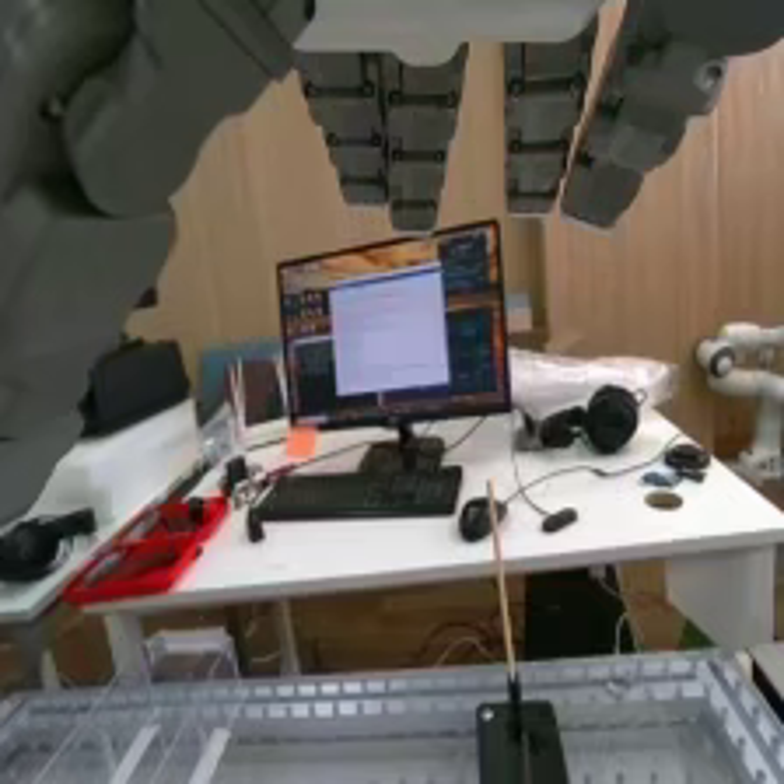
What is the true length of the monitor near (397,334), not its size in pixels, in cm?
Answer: 51cm.
